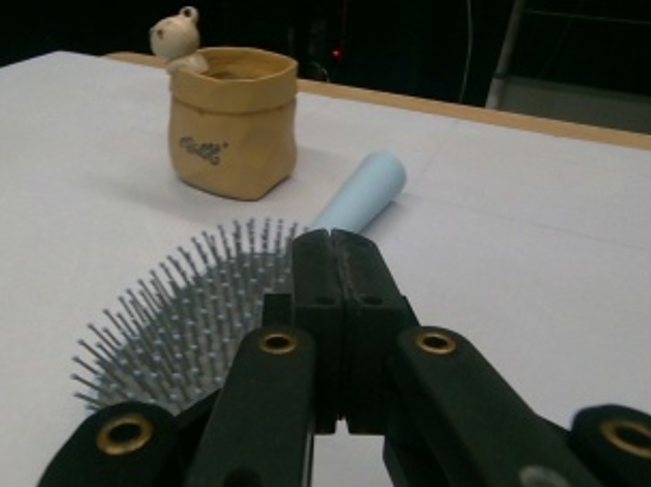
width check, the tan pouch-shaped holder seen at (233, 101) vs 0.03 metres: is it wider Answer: Yes
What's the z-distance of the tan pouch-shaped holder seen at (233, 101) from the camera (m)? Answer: That's 0.258 metres.
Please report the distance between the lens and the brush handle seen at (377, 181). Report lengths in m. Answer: Its depth is about 0.268 metres.
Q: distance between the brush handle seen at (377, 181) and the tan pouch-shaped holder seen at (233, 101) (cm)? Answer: roughly 9.2 centimetres
